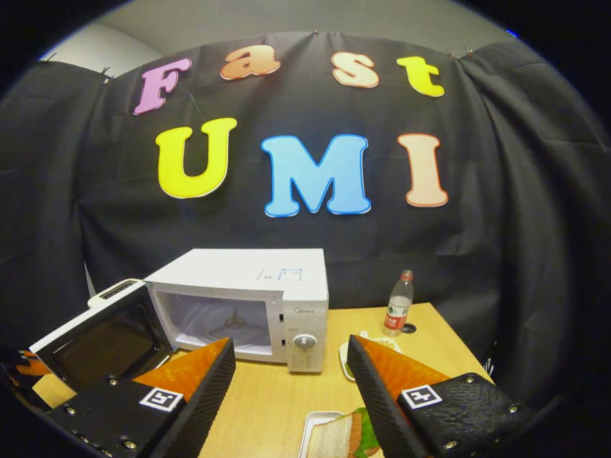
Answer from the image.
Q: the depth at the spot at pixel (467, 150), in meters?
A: 0.662 meters
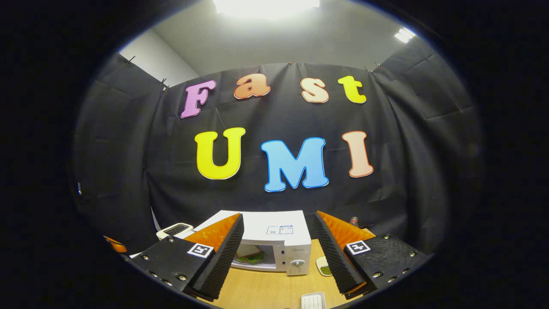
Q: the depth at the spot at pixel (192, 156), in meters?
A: 0.682 meters
